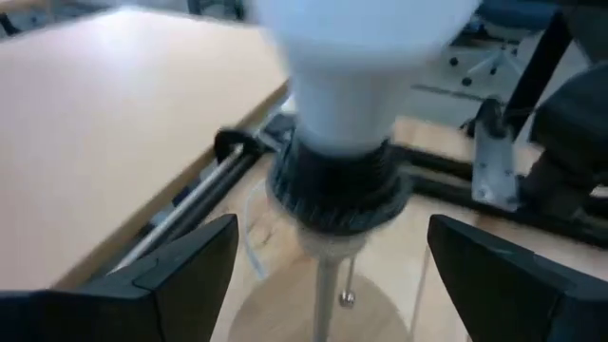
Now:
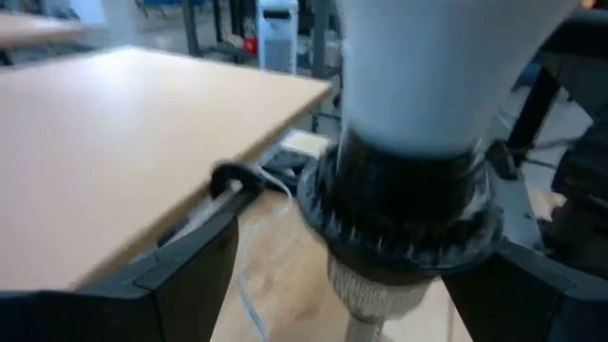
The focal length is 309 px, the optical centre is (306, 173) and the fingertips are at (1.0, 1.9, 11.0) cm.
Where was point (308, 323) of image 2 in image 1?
[301, 265]
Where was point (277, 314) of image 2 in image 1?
[276, 261]
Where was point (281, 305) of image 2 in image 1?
[280, 253]
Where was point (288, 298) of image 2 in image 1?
[286, 247]
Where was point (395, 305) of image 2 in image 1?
[344, 251]
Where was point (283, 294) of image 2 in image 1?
[281, 244]
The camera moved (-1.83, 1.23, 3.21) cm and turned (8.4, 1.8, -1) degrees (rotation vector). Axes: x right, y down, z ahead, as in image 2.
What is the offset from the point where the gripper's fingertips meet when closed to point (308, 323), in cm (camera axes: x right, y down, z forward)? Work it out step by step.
Match in image 1: (301, 265)
Lens distortion: small
Corrected for the turn = (301, 265) rotated by (-8.4, -1.8, 1) degrees = (289, 317)
Disparity in x = 289 - 308 = -19 px
Pixels from centre = 289 - 306 = -17 px
Depth = (focal length * move right - pixels from centre * move ahead) / disparity = (309 * (-1.83) - (-17) * 3.21) / (-19) = (-565.47 - (-54.57)) / (-19) = -510.9 / (-19) = 26.9 cm
Right of the camera = (x - centre x) * depth / focal length = (308 - 306) * 26.9 / 309 = 0.2 cm
Down from the camera = (y - centre y) * depth / focal length = (323 - 173) * 26.9 / 309 = 13.1 cm
From the fingertips = (right, down, depth) - fingertips = (0.2, 13.1, 26.9) - (1.0, 1.9, 11.0) = (-0.8, 11.2, 15.9) cm
Between the fingers? no
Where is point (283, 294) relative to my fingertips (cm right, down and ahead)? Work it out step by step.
Match in image 1: (281, 244)
Lens distortion: small
Corrected for the turn = (281, 244) rotated by (-8.4, -1.8, 1) degrees = (268, 293)
Disparity in x = 268 - 283 = -15 px
Pixels from centre = 268 - 306 = -38 px
Depth = (focal length * move right - pixels from centre * move ahead) / disparity = (309 * (-1.83) - (-38) * 3.21) / (-15) = (-565.47 - (-121.98)) / (-15) = -443.49 / (-15) = 29.6 cm
Right of the camera = (x - centre x) * depth / focal length = (283 - 306) * 29.6 / 309 = -2.2 cm
Down from the camera = (y - centre y) * depth / focal length = (294 - 173) * 29.6 / 309 = 11.6 cm
From the fingertips = (right, down, depth) - fingertips = (-2.2, 11.6, 29.6) - (1.0, 1.9, 11.0) = (-3.2, 9.7, 18.6) cm
Between the fingers? no
